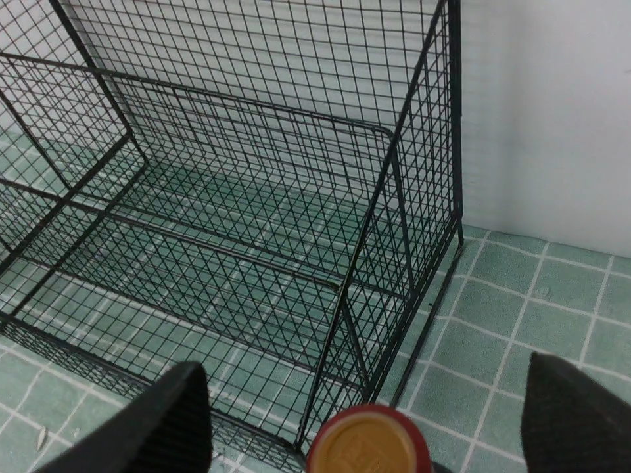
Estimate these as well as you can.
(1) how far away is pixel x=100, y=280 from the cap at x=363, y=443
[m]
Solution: Estimated: 0.460 m.
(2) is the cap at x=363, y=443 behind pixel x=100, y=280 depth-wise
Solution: No.
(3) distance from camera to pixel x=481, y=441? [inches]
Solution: That's 15.4 in.
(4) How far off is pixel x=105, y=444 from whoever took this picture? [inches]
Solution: About 3.3 in.
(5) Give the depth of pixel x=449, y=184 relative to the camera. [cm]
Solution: Looks like 45.0 cm.
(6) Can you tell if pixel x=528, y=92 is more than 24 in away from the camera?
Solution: No.
